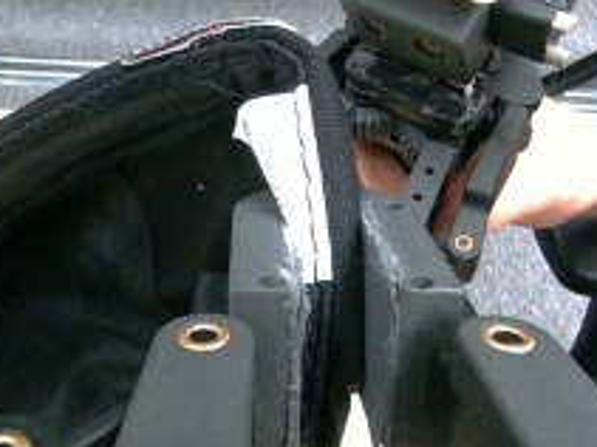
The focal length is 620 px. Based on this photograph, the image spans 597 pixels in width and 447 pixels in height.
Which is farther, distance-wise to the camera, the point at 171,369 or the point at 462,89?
the point at 462,89

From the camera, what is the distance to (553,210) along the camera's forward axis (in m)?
0.258

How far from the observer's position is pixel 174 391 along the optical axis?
6.2 centimetres

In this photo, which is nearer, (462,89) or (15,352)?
(15,352)

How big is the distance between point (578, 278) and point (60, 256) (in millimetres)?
281

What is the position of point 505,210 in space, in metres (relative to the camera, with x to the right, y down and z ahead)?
(0.077, -0.005, 0.235)

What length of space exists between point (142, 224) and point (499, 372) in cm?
9.7

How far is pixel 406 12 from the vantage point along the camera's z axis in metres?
0.180

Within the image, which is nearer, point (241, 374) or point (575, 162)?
point (241, 374)

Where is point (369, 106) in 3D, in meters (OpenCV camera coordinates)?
(0.024, -0.041, 0.214)

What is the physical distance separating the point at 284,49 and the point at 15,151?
0.047m

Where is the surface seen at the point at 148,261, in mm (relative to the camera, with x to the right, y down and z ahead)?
(-37, 9, 150)

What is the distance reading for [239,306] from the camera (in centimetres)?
7.8

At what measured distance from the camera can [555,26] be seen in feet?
0.561

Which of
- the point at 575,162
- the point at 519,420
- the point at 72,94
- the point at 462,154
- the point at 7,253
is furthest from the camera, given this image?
the point at 575,162

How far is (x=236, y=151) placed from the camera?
0.117 metres

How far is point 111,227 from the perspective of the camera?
141 mm

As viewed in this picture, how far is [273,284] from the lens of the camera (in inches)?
3.18

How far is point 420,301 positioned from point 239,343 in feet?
0.077

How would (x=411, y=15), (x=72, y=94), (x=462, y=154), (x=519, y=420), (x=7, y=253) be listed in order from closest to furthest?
(x=519, y=420)
(x=72, y=94)
(x=7, y=253)
(x=411, y=15)
(x=462, y=154)

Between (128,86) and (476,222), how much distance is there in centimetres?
12.5

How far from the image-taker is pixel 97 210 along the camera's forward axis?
13.6 cm

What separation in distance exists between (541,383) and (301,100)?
5.3 centimetres
